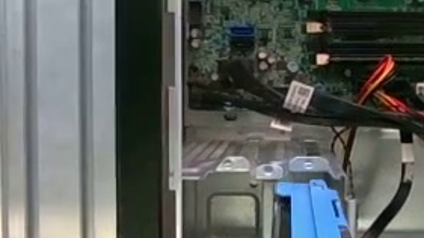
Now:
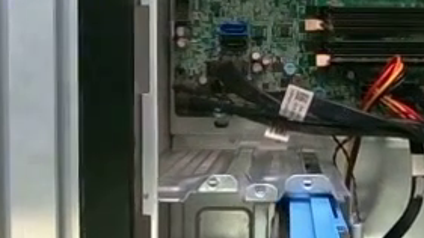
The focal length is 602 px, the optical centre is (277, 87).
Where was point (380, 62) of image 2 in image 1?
[374, 61]
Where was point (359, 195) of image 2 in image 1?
[355, 180]
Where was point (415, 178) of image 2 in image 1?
[404, 164]
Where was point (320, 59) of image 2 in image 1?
[320, 58]
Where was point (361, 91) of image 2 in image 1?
[357, 86]
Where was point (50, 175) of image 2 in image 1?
[75, 164]
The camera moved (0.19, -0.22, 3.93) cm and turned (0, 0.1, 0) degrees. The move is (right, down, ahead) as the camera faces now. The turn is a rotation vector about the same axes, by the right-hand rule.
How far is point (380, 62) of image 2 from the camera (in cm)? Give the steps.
Match in image 1: (374, 61)
Lens distortion: small
Corrected for the turn = (374, 61) rotated by (0, -0.1, 0) degrees = (373, 61)
Parallax in x = 373 - 380 = -7 px, too small to triangulate
Depth ~ 35.6 cm
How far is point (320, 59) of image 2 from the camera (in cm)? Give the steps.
Match in image 1: (320, 58)
Lens distortion: small
Corrected for the turn = (320, 58) rotated by (0, -0.1, 0) degrees = (319, 58)
Parallax in x = 319 - 320 = -1 px, too small to triangulate
Depth ~ 34.5 cm
